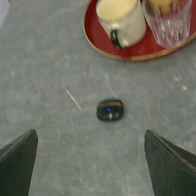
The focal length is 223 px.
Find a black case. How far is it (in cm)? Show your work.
Position in the image: (110, 110)
Opposite edges: (96, 109), (123, 109)
Apparent span = 123 − 96 = 27 px
Real span ≈ 5.2 cm
Distance = focal length × real span ÷ apparent span = 223 × 5.2 ÷ 27 = 42.9 cm
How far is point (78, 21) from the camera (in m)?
0.59
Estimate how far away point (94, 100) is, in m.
0.47
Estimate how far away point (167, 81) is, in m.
0.42
